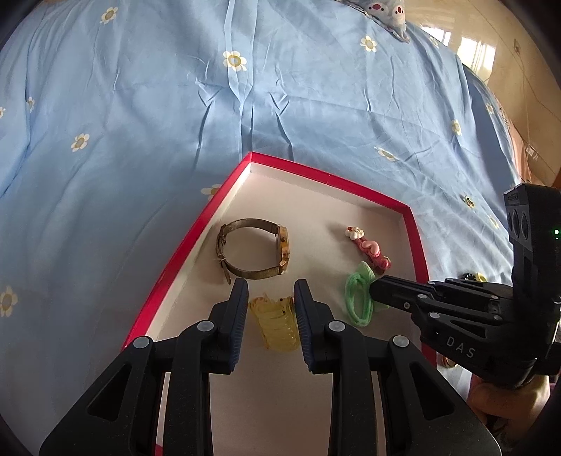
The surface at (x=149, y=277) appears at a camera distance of 14.9 cm.
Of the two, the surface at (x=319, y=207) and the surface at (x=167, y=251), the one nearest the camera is the surface at (x=167, y=251).
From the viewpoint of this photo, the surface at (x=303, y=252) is 19.2 cm away.
